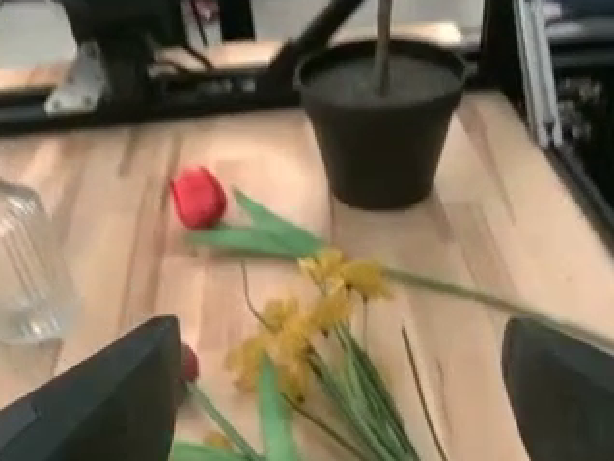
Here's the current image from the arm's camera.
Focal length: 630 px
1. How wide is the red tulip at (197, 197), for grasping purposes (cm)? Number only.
4.0
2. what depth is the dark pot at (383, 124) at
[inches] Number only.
16.4
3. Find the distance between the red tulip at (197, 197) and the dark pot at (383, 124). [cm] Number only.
14.5
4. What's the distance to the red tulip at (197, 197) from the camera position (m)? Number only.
0.462
